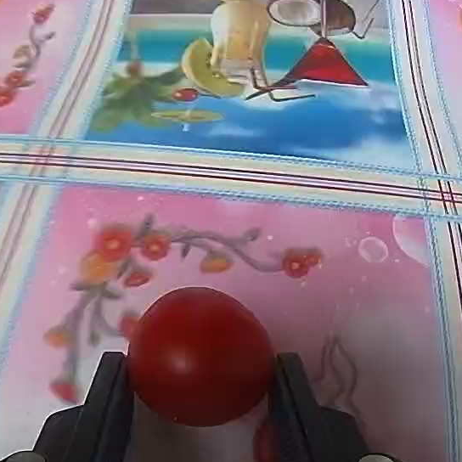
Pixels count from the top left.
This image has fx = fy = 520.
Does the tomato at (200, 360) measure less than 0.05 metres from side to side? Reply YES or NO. YES
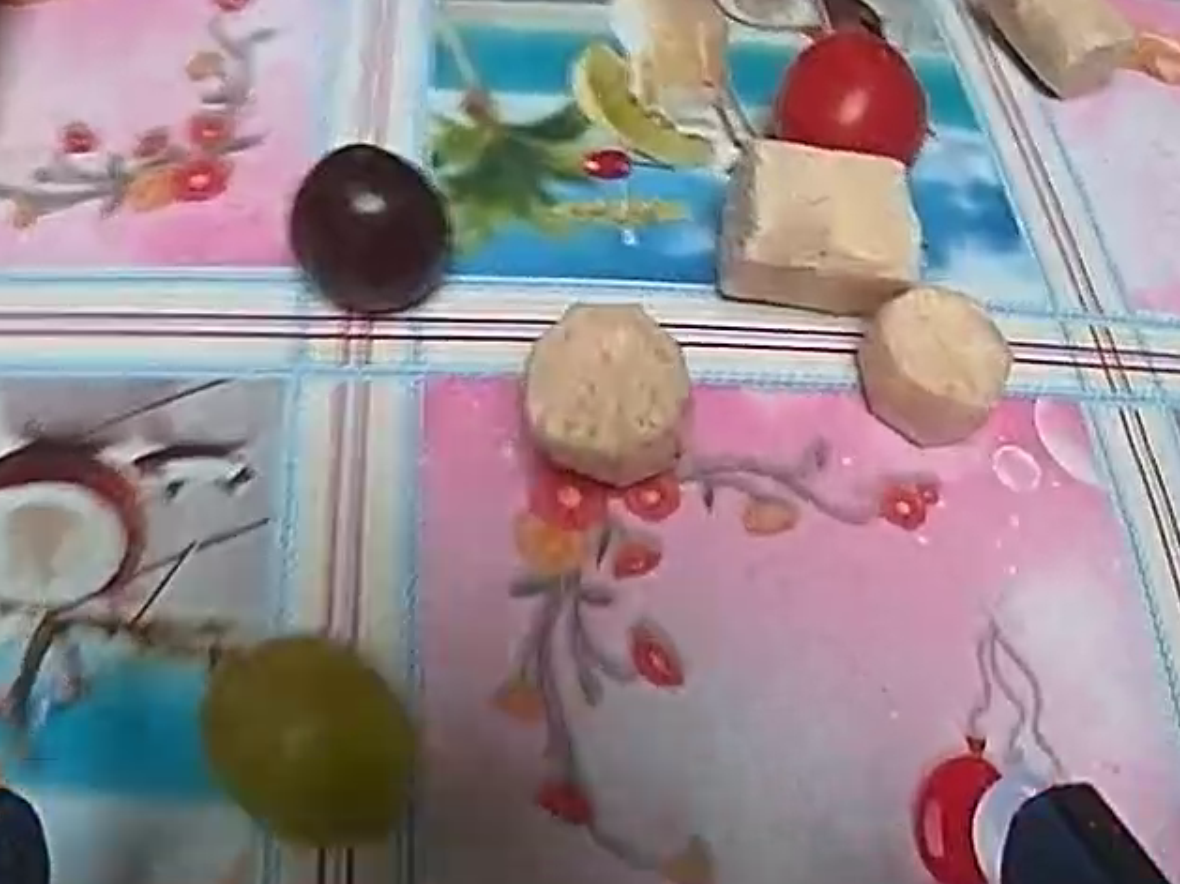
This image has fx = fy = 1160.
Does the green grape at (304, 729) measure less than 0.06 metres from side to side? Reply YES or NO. YES
